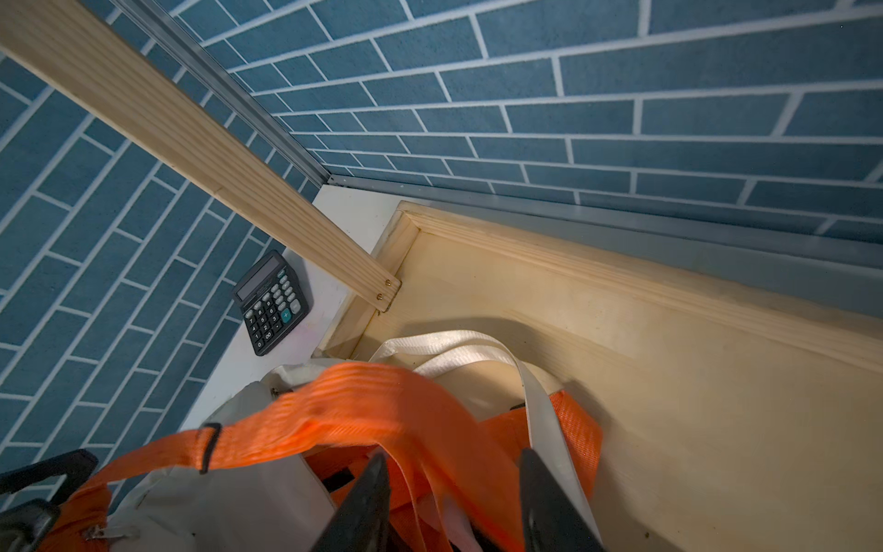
> How far is the strap seen at <446, 343> in front of your fingers, counting only the gripper's forward direction? A rough figure will do.
23 centimetres.
